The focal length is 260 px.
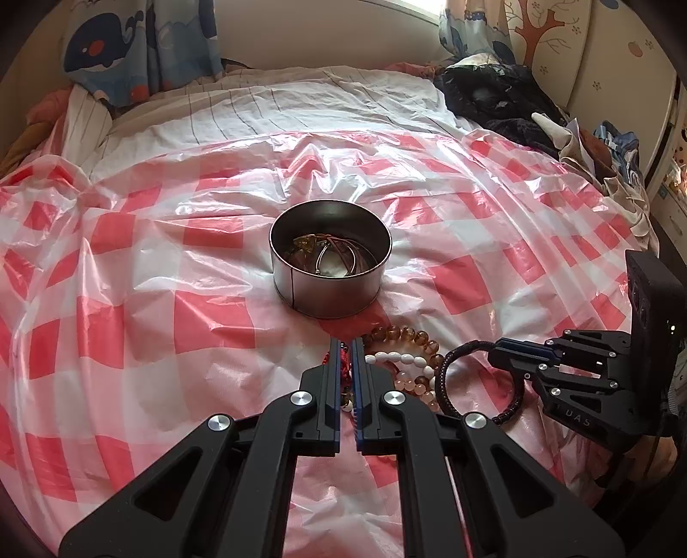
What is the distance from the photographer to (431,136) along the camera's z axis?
474 millimetres

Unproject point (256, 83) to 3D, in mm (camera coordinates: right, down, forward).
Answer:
(-257, -594, 609)

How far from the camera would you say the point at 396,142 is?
434mm

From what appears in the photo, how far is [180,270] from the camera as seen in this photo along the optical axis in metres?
0.189

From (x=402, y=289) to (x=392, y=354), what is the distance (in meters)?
0.068

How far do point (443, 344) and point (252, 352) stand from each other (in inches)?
5.75

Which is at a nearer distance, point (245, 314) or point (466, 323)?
point (245, 314)

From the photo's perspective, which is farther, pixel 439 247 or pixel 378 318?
pixel 439 247

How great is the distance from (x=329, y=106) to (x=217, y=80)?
1.304ft

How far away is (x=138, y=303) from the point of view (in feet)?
0.508

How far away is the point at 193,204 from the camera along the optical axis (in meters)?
0.246

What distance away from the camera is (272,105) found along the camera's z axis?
0.530m

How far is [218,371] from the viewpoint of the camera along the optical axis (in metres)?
0.140

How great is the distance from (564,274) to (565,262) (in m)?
0.019

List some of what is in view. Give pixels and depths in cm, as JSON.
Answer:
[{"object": "red-and-white checked plastic sheet", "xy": [171, 279], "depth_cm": 17.8}, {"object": "round metal tin", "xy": [330, 292], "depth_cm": 19.0}]

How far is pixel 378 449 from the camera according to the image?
0.064 metres

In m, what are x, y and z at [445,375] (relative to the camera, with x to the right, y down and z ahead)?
(0.076, 0.070, 0.174)

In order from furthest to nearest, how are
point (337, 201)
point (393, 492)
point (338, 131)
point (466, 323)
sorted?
point (338, 131)
point (337, 201)
point (466, 323)
point (393, 492)
